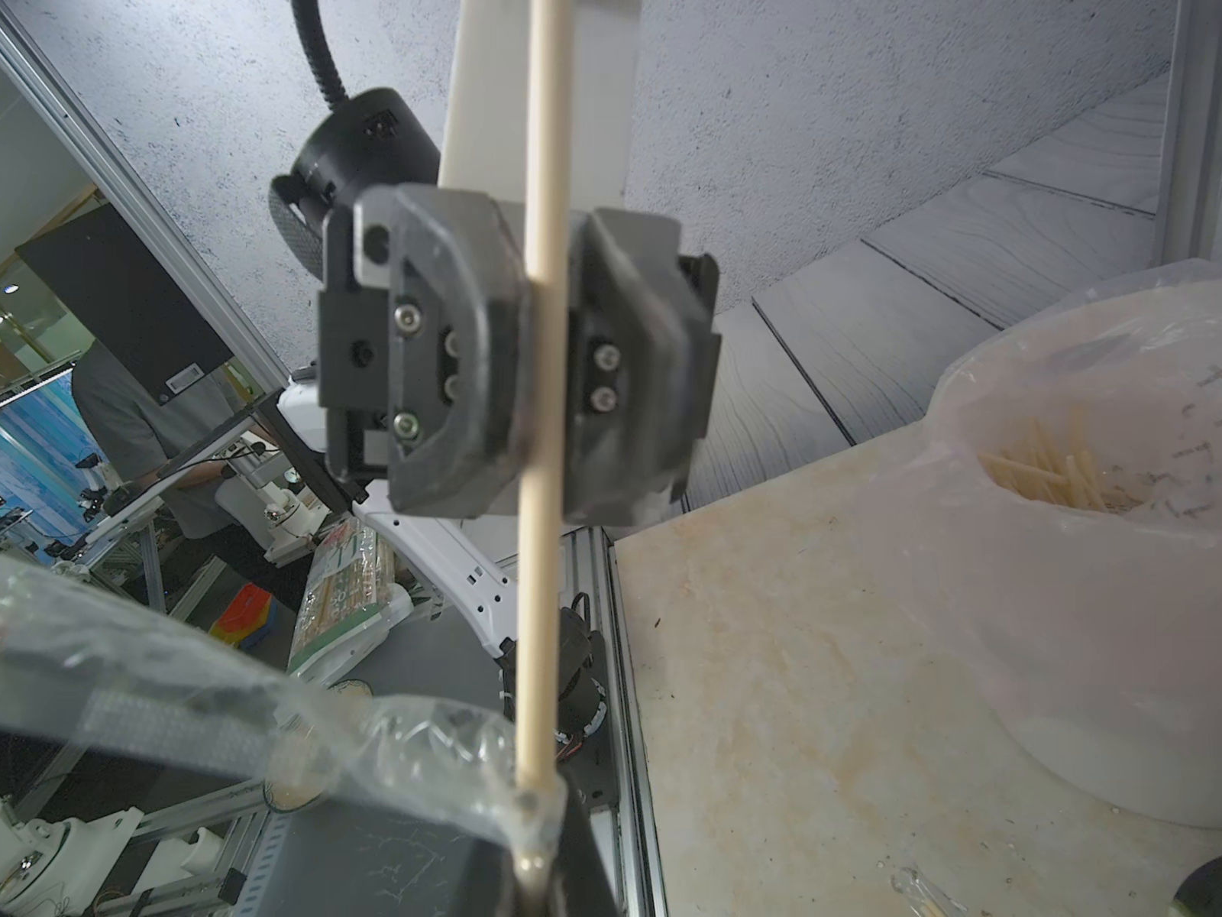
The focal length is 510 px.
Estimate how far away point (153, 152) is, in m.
0.556
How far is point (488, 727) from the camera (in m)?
0.076
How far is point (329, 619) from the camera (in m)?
0.780
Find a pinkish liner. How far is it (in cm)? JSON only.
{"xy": [1123, 556], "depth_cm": 21.2}
